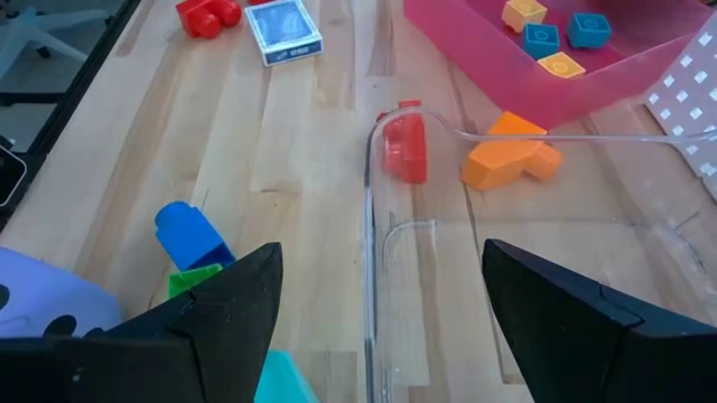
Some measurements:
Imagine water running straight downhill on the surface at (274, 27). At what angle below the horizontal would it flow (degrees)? 1
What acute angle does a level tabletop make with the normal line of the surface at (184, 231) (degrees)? 89
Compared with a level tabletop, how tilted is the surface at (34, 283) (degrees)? 43
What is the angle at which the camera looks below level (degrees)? 57
